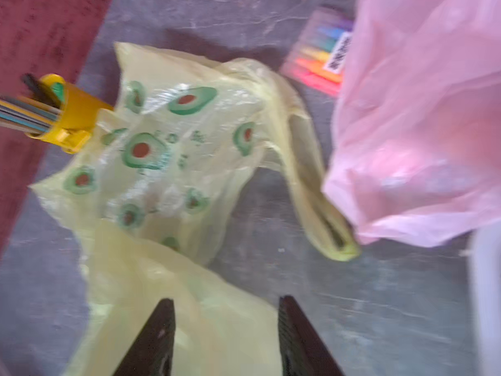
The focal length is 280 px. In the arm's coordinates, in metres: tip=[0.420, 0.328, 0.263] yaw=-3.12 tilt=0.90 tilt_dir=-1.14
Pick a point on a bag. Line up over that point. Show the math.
Bag: pixel (478, 102)
Going straight down, the gripper lands at: (325, 280)
Error right in the image ≈ 0.120 m
Error up in the image ≈ 0.104 m
Image right, in the arm's axes = (cos(yaw), sin(yaw)) = (cos(-3.12), sin(-3.12)) = (-1.000, -0.022)
Image up, in the arm's axes = (-sin(yaw), cos(yaw)) = (0.022, -1.000)
Move = error right × image right + error up × image up = 0.120 × (-1.000, -0.022) + 0.104 × (0.022, -1.000) = (-0.118, -0.107) m
Target = tip + move = (0.420, 0.328) + (-0.118, -0.107) = (0.302, 0.221) m
Length of the move = √((-0.118)² + (-0.107)²) = 0.159 m
Lined up before the move (within 0.02 m)? 0.159 ≥ 0.02, so no
